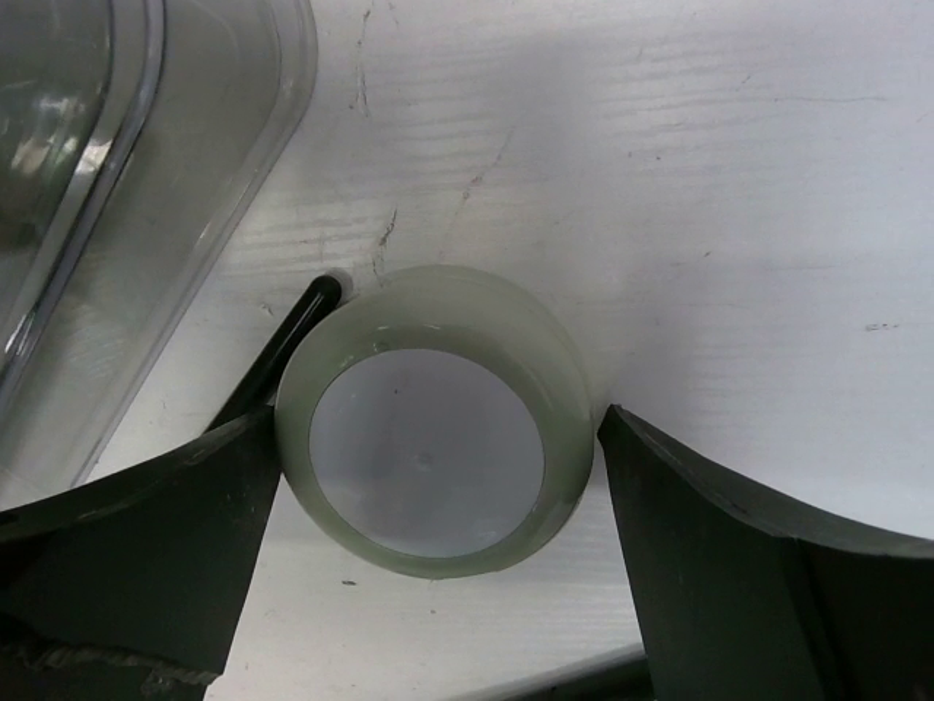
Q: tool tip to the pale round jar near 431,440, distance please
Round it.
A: Roughly 2 cm.
